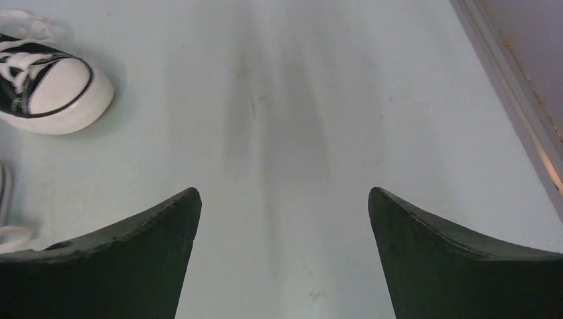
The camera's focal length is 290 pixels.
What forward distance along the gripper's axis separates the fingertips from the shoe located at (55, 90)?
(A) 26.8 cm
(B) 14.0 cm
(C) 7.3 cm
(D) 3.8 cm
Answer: (B) 14.0 cm
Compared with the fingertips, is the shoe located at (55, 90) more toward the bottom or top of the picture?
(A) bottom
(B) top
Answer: (B) top
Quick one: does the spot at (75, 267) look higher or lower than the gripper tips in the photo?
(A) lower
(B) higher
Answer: (A) lower
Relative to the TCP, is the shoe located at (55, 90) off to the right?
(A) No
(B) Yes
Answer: (A) No
